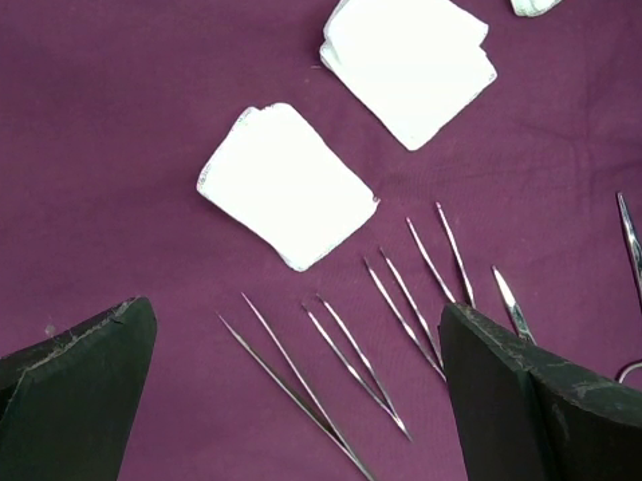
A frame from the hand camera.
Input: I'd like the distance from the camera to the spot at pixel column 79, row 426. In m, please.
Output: 0.104 meters
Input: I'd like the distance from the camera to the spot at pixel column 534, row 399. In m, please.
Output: 0.086 meters
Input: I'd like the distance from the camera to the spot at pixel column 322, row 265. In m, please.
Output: 0.259 meters
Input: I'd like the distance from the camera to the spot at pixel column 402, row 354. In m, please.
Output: 0.275 meters
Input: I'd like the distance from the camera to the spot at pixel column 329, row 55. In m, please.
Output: 0.233 meters
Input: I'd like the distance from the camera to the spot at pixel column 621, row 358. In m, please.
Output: 0.296 meters
